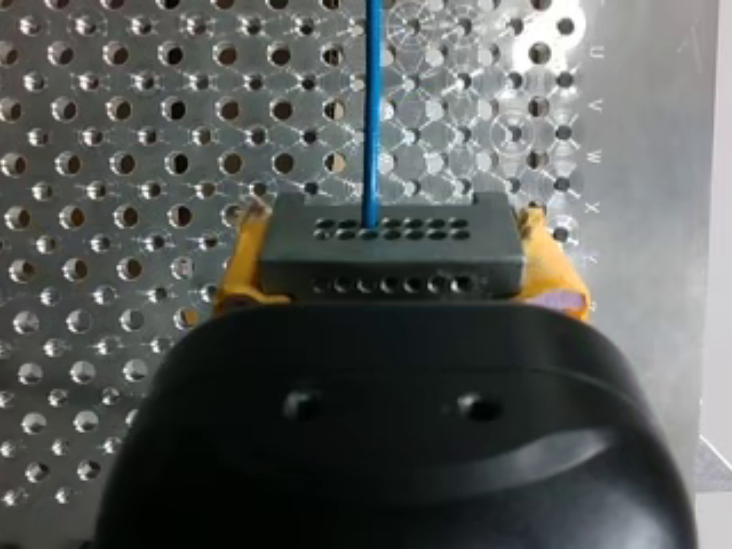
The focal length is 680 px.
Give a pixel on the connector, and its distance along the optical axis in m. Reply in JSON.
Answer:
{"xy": [390, 229], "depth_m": 0.117}

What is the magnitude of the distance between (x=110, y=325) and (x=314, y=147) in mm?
105

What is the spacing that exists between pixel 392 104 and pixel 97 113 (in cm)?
11.1

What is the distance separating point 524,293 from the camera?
0.110 m

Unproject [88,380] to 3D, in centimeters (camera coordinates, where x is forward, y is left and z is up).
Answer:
(27.0, 10.9, -4.2)

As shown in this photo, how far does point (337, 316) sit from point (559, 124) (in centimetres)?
21.3

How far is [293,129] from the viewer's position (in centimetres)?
26.4

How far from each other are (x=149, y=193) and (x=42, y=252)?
46mm

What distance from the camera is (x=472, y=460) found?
2.53 inches

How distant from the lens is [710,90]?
0.898 feet

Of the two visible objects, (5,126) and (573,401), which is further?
(5,126)

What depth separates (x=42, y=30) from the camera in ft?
0.833

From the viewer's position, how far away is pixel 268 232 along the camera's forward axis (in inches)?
4.60

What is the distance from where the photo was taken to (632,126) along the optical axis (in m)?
0.273

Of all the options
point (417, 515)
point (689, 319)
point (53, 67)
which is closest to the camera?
point (417, 515)

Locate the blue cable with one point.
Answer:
[374,113]

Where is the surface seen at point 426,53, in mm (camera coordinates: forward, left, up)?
(264, -23, 85)

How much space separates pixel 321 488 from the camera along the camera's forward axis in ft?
0.208

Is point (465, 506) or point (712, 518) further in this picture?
point (712, 518)
